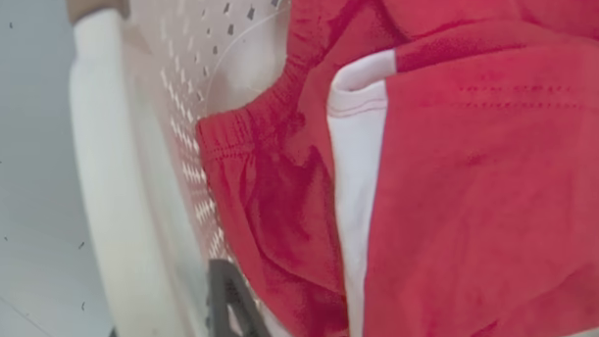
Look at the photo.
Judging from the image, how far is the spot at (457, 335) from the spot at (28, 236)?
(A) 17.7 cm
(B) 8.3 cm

(A) 17.7 cm

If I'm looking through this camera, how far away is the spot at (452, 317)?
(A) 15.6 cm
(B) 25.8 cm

(A) 15.6 cm

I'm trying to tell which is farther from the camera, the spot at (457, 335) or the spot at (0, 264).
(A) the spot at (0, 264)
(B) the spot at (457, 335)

(A) the spot at (0, 264)

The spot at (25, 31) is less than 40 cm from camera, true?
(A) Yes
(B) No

(A) Yes

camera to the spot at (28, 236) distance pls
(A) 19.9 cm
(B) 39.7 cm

(A) 19.9 cm

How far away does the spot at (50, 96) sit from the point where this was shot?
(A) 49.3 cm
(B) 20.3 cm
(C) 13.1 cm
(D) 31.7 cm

(B) 20.3 cm

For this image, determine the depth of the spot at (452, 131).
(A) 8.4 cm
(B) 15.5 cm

(B) 15.5 cm

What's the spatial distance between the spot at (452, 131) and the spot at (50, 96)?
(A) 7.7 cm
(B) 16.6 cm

(B) 16.6 cm

